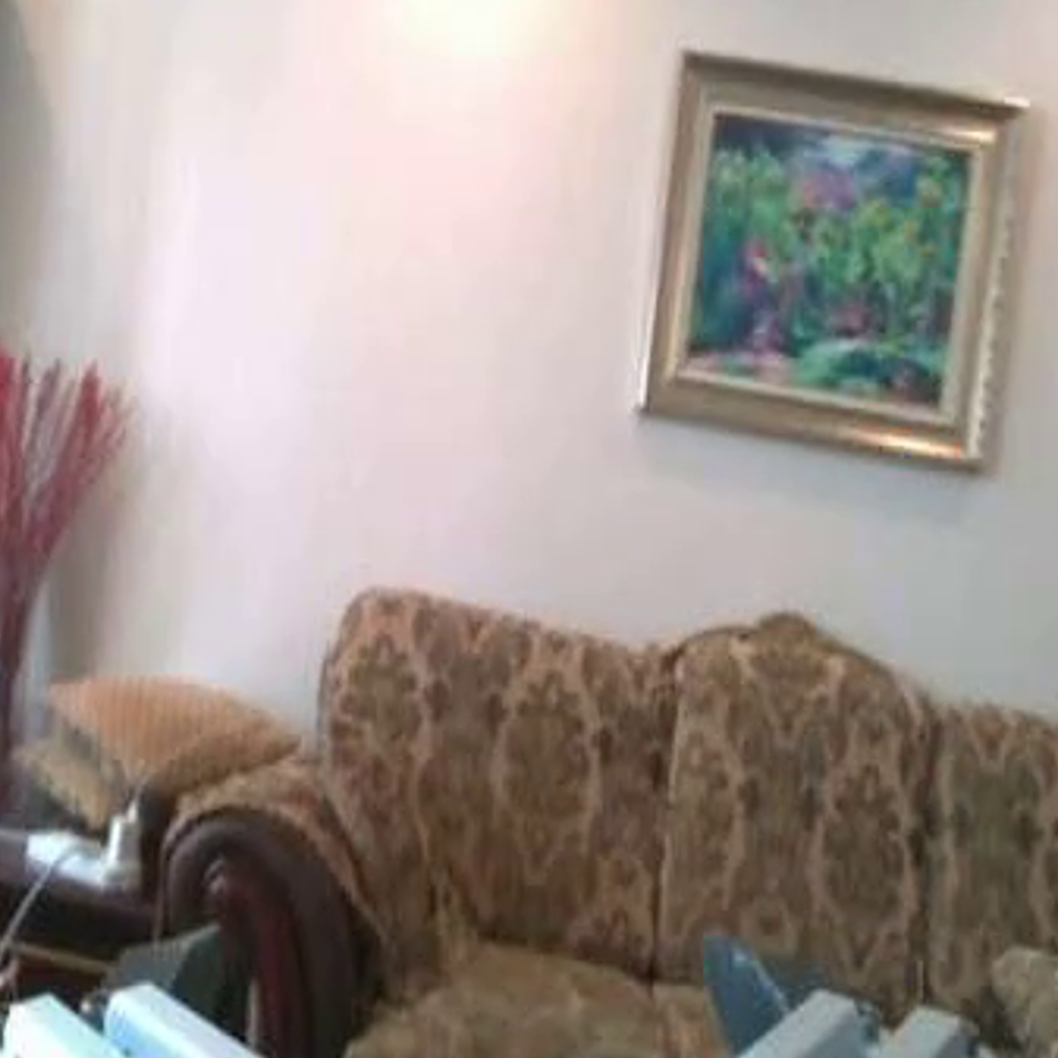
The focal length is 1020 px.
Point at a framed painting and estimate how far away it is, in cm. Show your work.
Location: (836, 202)
Endpoints: (666, 239), (1005, 284)
Apparent size = sqrt((1005 - 666)^2 + (284 - 239)^2) = 342 px
Real size: about 77.7 cm
Distance = focal length * real size / apparent size = 1020 * 77.7 / 342 = 231.7 cm
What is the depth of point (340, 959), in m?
1.59
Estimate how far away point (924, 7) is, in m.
2.38
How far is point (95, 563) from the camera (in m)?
2.55
